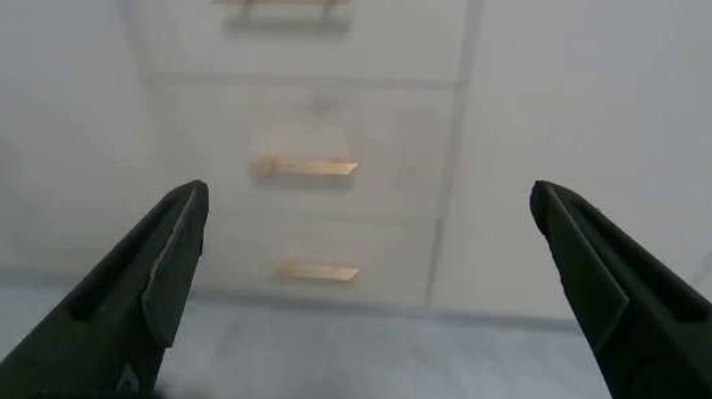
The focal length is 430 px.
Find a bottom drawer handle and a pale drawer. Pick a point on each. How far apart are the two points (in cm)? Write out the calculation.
Bottom drawer handle: pixel (292, 269), depth ~ 81.1 cm
Pale drawer: pixel (385, 34), depth ~ 49.0 cm
Offset across the image ~ 35.0 cm
Depth offset = 81.1 - 49.0 = 32.1 cm
Total distance = sqrt(offset across the image**2 + depth offset**2) = sqrt(35.0**2 + 32.1**2) = 47.5 cm
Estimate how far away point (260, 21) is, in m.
0.496
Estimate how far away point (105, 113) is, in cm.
61.3
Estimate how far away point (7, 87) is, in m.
0.599
